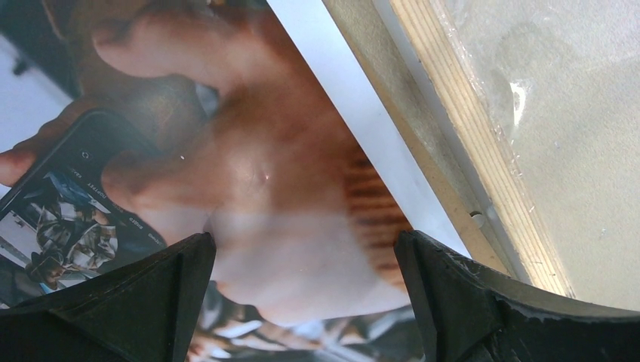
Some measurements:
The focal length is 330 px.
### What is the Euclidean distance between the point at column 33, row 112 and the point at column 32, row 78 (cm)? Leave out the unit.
1.4

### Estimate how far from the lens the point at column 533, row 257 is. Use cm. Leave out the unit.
14.1

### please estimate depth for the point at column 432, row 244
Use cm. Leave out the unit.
12.2

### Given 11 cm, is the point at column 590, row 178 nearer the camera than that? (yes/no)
No

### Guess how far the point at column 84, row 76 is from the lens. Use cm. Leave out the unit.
12.3

